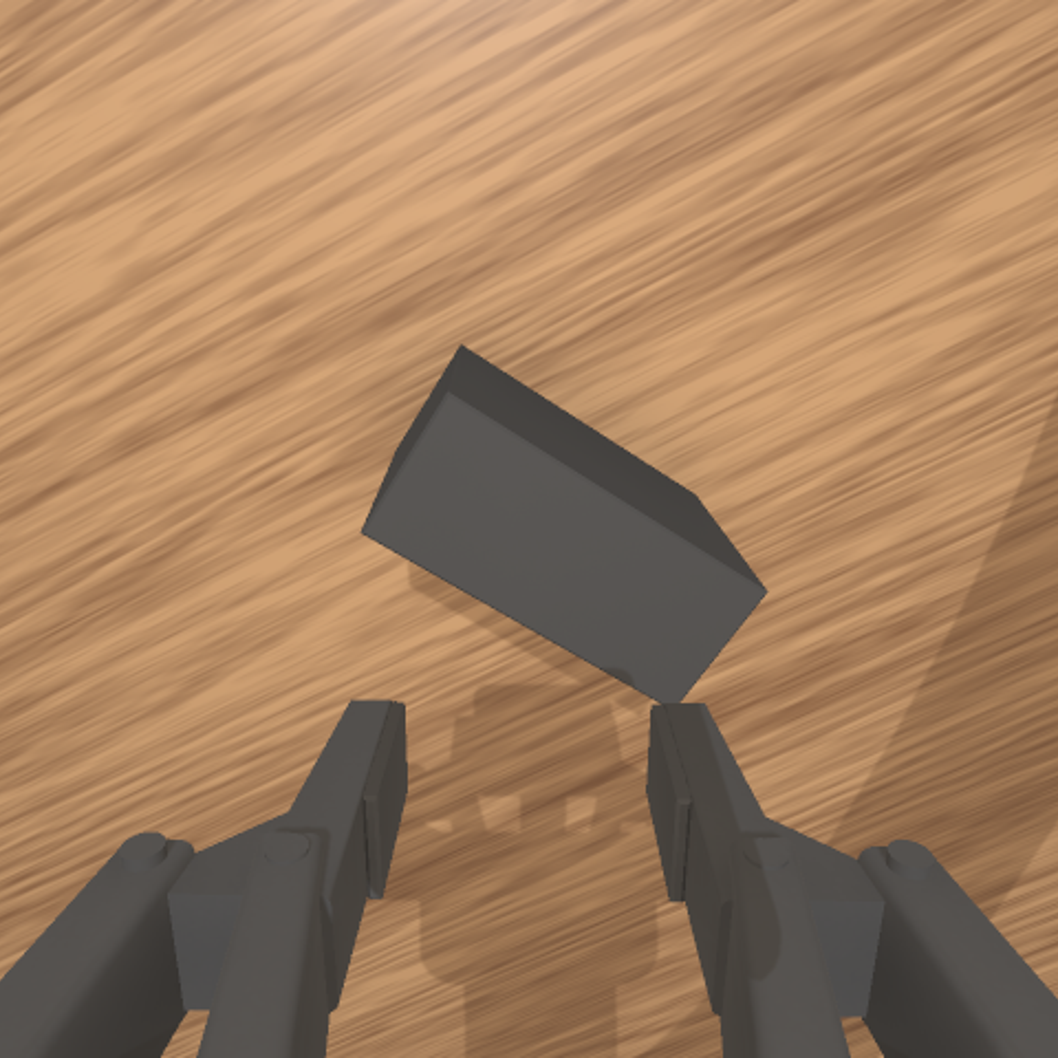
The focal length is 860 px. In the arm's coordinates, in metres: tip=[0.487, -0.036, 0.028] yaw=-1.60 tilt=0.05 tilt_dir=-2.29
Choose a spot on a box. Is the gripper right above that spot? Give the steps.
Box: pixel (563, 532)
Spot straight below the gripper: (514, 548)
Offset right in the picture ≈ 0.011 m
Offset up in the picture ≈ 0.004 m
Picture right, in the arm's axes = (cos(yaw), sin(yaw)) = (cos(-1.60), sin(-1.60)) = (-0.029, -1.000)
Picture up, in the arm's axes = (-sin(yaw), cos(yaw)) = (1.000, -0.029)
Move = offset right * picture right + offset up * picture up = 0.011 * (-0.029, -1.000) + 0.004 * (1.000, -0.029) = (0.004, -0.011) m
New position = tip + move = (0.487, -0.036) + (0.004, -0.011) = (0.491, -0.047) m
Distance to move = sqrt(0.004^2 + (-0.011)^2) = 0.012 m
Lined up (within 0.02 m)? 0.012 < 0.02, so yes
